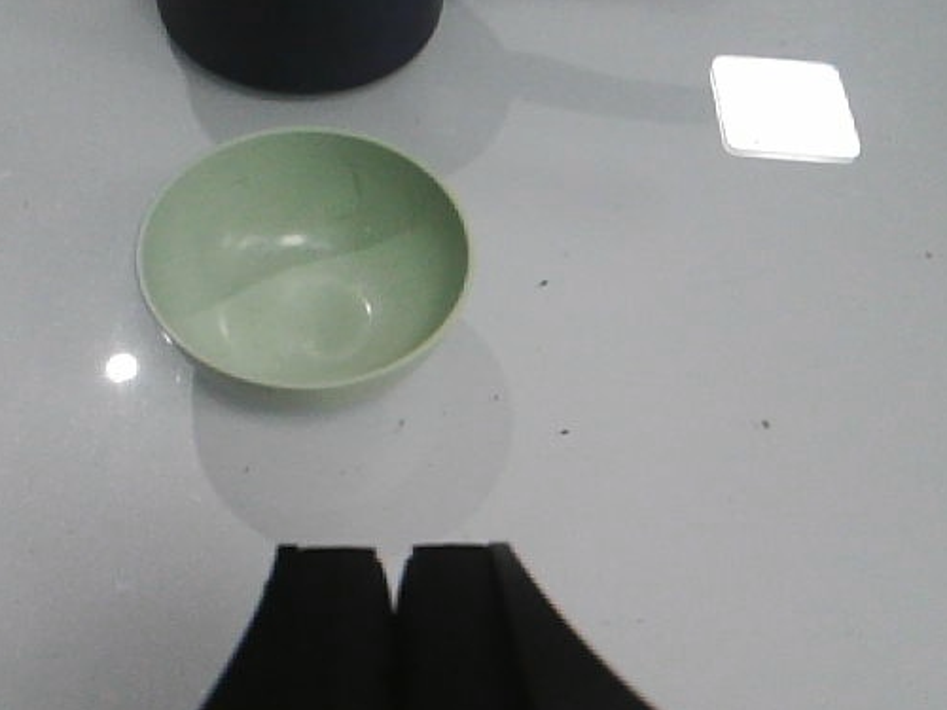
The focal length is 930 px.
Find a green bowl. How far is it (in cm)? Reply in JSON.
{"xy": [303, 258], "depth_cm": 45.1}
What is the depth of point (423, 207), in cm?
41.9
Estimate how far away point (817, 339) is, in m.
0.450
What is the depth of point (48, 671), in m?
0.347
